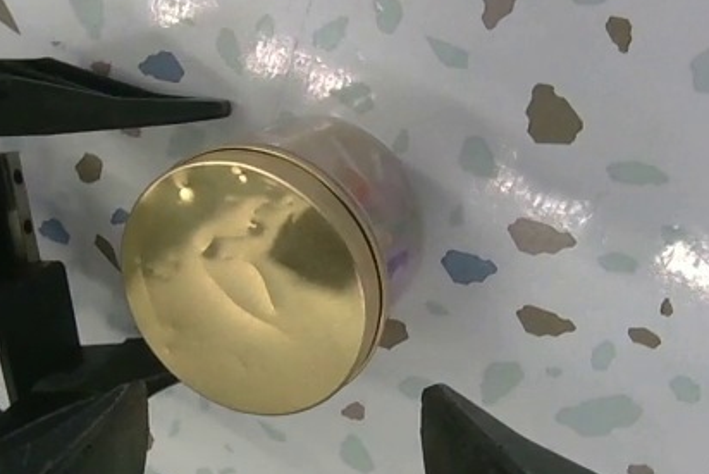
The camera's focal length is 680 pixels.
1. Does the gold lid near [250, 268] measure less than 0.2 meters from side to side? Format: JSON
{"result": true}
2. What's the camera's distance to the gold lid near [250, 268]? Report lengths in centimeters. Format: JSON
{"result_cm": 19.2}
